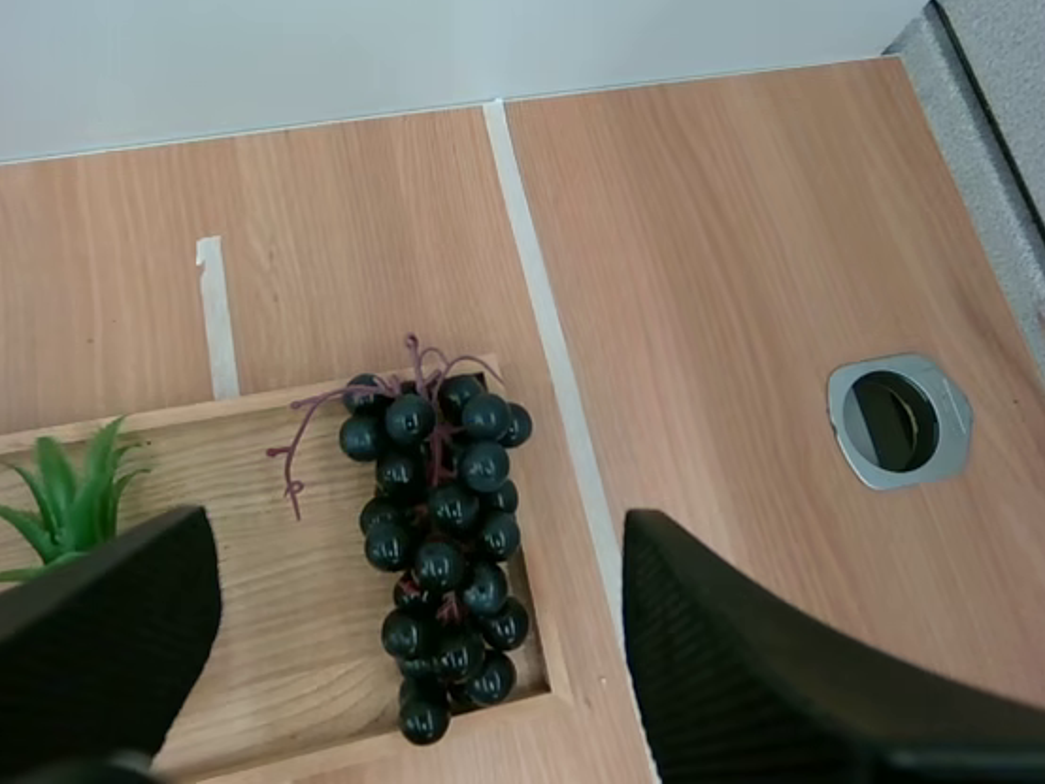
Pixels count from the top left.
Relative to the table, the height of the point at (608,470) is zero centimetres.
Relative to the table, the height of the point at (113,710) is twenty-six centimetres.
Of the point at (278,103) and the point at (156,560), the point at (156,560) is higher.
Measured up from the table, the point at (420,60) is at four centimetres.
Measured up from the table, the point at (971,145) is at two centimetres.
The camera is thirty-six centimetres above the table.
